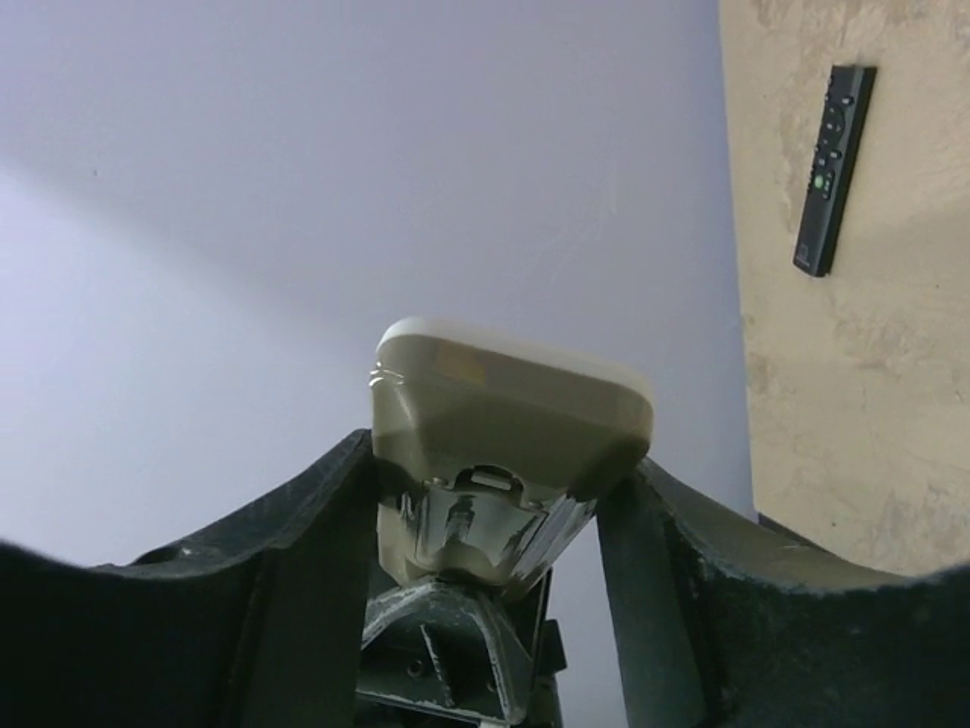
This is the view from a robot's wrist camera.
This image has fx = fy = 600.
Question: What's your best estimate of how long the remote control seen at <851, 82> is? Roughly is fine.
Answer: 0.15 m end to end.

